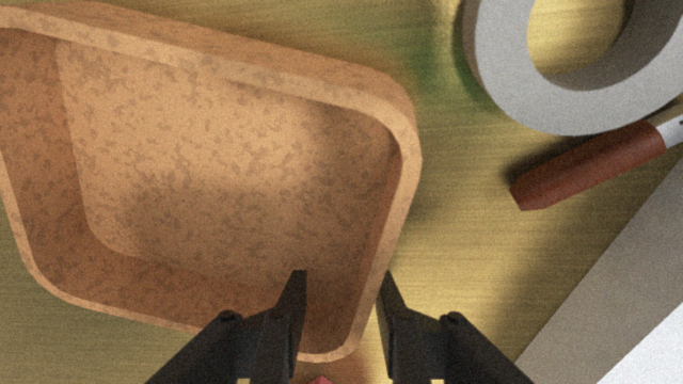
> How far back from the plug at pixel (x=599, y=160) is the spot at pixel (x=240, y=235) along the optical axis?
4.2 cm
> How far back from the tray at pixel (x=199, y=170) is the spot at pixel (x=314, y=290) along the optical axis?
2.3 cm
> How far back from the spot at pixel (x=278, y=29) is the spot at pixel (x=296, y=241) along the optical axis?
3.6 cm
